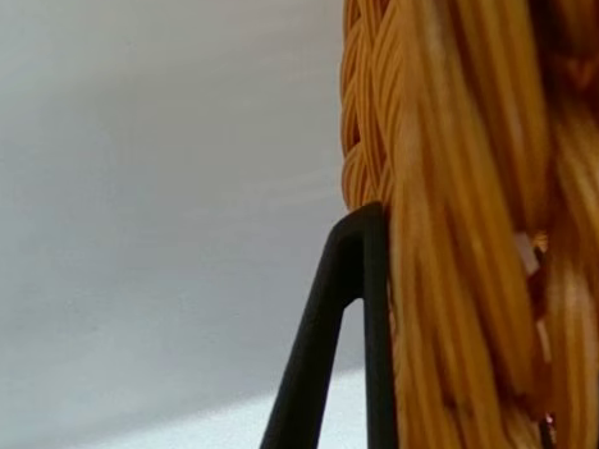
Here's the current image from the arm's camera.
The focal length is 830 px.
Relative to the camera, the spot at x=179, y=229 sits at a depth of 21.2 centimetres.
From where the picture was taken, the spot at x=234, y=314 is about 23.2 centimetres away.
Measured from the camera, the farther of the spot at x=83, y=72 and the spot at x=298, y=227 is the spot at x=298, y=227.
distance from the spot at x=55, y=182 to the spot at x=234, y=314 is roughly 6.2 centimetres
